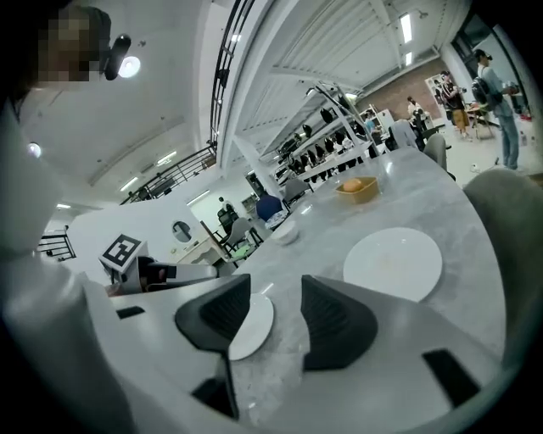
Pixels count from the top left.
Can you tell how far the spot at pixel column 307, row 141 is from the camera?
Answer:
Estimated at 1.54 m.
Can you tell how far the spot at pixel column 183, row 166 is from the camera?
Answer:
Estimated at 3.82 m.
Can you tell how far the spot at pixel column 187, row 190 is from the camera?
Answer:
Estimated at 3.80 m.
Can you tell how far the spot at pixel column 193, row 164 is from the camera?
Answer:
Estimated at 3.98 m.
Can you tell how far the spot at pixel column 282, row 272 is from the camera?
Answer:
Estimated at 0.31 m.
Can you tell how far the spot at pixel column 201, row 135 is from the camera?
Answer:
Estimated at 3.76 m.
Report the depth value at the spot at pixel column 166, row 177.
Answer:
It's about 3.52 m away.
